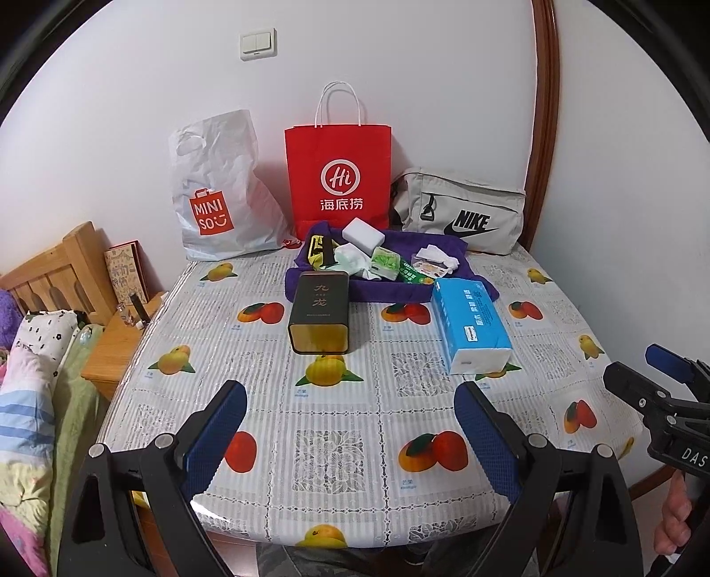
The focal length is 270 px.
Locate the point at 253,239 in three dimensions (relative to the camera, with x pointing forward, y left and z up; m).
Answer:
(0.559, 0.213, 0.151)

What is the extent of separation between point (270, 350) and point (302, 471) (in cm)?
19.0

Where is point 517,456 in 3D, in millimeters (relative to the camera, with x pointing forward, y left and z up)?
(62, -50, -44)

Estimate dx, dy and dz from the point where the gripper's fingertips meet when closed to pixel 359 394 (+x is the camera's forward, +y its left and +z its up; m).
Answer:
(0.206, -0.012, -0.075)

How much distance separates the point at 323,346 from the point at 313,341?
0.055 feet

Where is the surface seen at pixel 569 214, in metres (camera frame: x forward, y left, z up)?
(0.567, -0.633, 0.273)

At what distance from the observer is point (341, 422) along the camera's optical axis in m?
0.307

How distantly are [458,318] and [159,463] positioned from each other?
0.371 meters

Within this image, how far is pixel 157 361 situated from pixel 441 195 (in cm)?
66.4

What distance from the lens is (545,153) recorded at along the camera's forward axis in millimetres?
575

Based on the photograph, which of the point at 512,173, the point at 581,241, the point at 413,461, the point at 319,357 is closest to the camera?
the point at 413,461

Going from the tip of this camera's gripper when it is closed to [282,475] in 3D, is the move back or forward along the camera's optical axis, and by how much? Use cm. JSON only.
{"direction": "forward", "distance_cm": 12.3}

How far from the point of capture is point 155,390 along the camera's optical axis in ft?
1.040

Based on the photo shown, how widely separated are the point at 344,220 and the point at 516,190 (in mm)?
457

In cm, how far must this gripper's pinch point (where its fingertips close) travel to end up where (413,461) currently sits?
20.6

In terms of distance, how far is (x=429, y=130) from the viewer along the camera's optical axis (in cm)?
59.0

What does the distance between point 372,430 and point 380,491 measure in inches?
3.00

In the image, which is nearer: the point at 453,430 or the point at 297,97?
the point at 453,430

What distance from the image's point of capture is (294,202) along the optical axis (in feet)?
1.918

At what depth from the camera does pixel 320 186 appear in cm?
56.1

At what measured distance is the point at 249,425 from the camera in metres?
0.298

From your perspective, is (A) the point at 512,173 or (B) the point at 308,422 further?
(A) the point at 512,173

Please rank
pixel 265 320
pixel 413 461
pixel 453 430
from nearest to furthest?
pixel 413 461 → pixel 453 430 → pixel 265 320

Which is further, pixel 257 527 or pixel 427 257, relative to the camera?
pixel 427 257

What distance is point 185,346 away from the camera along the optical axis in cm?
38.9

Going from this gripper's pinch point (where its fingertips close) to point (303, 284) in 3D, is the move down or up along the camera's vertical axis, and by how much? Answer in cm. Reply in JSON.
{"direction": "up", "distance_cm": 7.1}

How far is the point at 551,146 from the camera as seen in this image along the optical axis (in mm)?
544
